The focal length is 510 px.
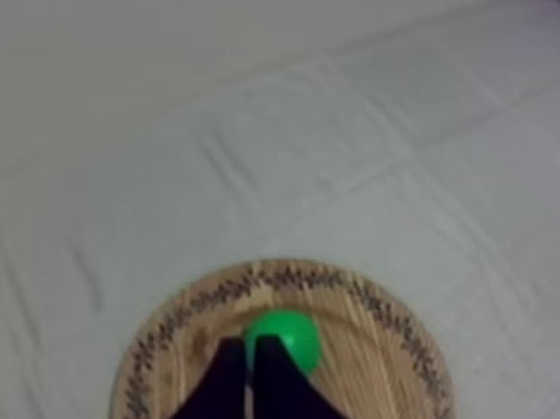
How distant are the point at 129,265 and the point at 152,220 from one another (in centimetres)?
6.6

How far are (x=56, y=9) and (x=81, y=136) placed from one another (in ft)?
0.600

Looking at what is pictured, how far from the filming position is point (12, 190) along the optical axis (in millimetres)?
589

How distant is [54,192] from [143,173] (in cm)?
11.8

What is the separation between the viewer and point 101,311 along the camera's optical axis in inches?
20.72

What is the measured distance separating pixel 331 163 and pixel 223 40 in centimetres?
21.3

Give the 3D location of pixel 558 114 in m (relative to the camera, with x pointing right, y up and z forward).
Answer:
(0.467, 0.158, 0.754)

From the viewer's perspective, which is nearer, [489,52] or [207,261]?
[207,261]

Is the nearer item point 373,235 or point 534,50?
point 373,235

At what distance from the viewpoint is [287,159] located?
671 millimetres

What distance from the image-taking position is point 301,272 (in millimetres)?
574

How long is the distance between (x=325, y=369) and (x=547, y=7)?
3.173 feet

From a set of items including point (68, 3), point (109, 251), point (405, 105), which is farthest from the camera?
point (405, 105)

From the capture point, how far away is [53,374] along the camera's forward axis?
0.478 metres

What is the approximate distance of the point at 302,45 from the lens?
717 mm

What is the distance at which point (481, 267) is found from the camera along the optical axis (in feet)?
1.914

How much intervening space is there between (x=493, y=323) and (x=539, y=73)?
512 millimetres

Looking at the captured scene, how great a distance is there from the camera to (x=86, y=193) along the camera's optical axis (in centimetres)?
61.2

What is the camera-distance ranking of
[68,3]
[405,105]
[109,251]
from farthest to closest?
[405,105] → [109,251] → [68,3]

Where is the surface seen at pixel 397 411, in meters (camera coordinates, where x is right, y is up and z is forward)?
(0.120, -0.200, 0.473)

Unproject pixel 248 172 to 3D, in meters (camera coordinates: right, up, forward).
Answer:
(-0.041, 0.047, 0.654)

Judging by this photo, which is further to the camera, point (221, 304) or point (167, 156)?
point (167, 156)

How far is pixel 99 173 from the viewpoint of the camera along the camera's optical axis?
0.628 metres
